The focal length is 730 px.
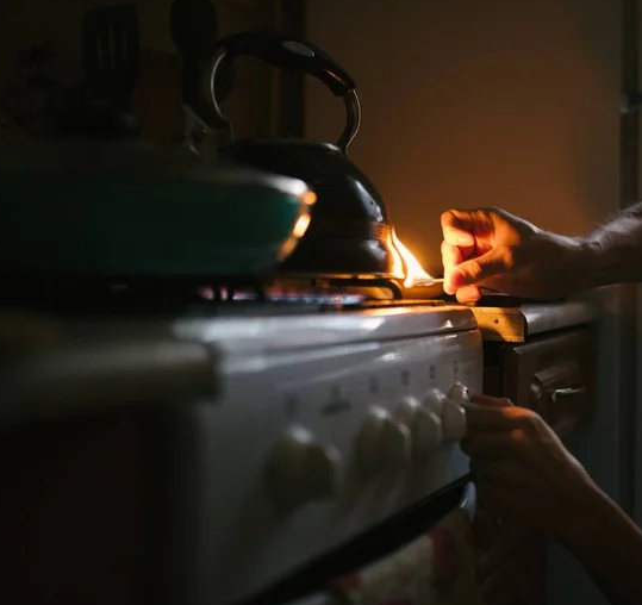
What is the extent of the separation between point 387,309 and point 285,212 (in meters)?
0.19

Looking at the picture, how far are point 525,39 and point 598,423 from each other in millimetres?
691

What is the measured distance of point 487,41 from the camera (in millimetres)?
1344

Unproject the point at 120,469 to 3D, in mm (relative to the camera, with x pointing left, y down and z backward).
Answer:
(88, 74, -322)

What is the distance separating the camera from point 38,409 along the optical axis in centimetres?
27

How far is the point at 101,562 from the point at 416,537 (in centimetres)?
30

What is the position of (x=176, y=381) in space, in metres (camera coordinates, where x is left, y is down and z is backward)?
(0.06, 0.03, -0.32)

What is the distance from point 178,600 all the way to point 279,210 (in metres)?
0.21

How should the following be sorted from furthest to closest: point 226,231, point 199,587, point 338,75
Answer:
point 338,75 > point 226,231 > point 199,587

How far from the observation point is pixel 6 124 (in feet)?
3.00

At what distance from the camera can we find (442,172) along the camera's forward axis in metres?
1.39

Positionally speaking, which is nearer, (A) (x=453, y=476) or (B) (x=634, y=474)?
(A) (x=453, y=476)

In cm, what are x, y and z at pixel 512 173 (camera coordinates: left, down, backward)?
(-35, -23, -132)

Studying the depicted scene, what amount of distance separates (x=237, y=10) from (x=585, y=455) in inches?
40.1

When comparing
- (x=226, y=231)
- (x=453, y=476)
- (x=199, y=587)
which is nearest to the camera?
(x=199, y=587)

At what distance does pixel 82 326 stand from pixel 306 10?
1.34 m

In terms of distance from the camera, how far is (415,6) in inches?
55.4

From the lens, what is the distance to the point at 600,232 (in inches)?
40.4

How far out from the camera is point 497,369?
833 mm

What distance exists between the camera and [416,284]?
901mm

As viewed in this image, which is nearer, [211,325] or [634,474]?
[211,325]

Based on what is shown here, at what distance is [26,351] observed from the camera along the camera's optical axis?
10.7 inches

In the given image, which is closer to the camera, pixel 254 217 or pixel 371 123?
pixel 254 217
